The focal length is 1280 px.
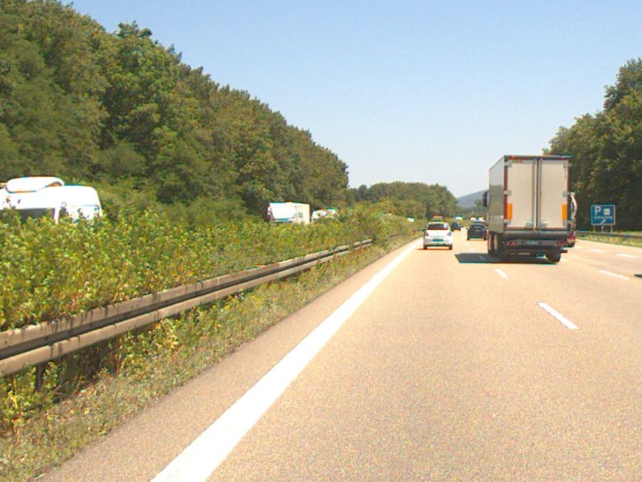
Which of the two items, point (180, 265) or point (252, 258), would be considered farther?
point (252, 258)

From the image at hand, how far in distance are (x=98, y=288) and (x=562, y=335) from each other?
7.93m

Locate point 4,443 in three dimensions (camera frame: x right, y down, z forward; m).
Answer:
(-1.88, 1.15, 7.90)

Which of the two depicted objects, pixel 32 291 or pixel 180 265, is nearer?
pixel 32 291

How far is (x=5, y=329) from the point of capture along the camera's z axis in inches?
365

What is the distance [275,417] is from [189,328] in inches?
206

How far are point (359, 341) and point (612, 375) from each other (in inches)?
174

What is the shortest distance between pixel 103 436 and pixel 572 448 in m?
3.38

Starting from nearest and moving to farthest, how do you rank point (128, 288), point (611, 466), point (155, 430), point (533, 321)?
point (611, 466) < point (155, 430) < point (128, 288) < point (533, 321)

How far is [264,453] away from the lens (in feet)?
27.7

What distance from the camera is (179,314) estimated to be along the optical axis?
1632 centimetres

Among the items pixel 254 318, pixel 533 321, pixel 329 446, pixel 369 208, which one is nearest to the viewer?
pixel 329 446

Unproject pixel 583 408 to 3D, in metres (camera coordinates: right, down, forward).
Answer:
(2.17, 1.32, 10.44)

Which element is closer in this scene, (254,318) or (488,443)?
(488,443)

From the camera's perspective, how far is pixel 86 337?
1116 centimetres

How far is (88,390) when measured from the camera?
1187 cm

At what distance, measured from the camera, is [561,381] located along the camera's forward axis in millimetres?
12195

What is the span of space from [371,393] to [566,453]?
3258 millimetres

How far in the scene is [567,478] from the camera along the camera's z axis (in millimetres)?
7577

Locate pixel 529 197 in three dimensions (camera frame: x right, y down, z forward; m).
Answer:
(7.87, -1.53, 47.68)

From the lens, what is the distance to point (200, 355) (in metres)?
14.3

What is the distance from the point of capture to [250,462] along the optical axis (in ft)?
27.0

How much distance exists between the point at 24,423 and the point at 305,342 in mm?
7216
